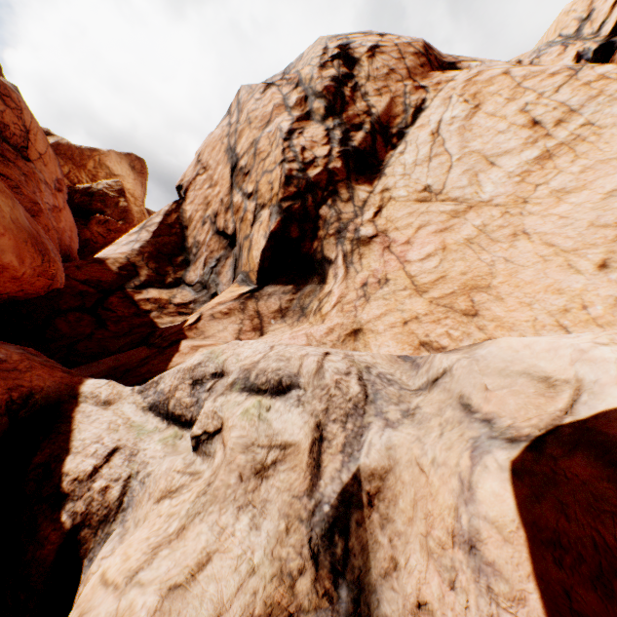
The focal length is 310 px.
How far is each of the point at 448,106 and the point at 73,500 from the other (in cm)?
1872

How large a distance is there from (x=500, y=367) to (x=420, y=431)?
0.83 m

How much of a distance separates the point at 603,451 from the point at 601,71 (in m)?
17.4

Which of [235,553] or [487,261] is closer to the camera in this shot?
[235,553]

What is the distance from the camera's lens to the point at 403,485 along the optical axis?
245 centimetres

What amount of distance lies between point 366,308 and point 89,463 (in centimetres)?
761

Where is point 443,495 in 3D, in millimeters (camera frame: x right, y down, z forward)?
(844, 1170, 1947)

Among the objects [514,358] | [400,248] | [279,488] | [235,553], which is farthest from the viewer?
[400,248]

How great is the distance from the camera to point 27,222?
10.4 meters

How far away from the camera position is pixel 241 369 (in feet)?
15.9

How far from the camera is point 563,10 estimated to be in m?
17.0

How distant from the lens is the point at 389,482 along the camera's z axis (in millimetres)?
2642

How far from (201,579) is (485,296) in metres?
8.53

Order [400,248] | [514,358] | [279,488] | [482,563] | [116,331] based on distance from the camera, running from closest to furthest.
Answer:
[482,563] < [514,358] < [279,488] < [400,248] < [116,331]

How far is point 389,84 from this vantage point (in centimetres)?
1611

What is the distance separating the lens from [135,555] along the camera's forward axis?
2.76 m

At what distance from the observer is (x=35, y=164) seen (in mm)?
23341

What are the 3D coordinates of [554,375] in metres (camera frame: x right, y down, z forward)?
(1.65, 0.45, 2.09)

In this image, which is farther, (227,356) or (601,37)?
(601,37)

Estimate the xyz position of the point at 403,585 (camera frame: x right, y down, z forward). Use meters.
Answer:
(0.64, 1.87, 2.11)

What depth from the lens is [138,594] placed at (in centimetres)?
232

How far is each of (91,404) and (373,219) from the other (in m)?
10.9

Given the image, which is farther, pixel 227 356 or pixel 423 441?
pixel 227 356
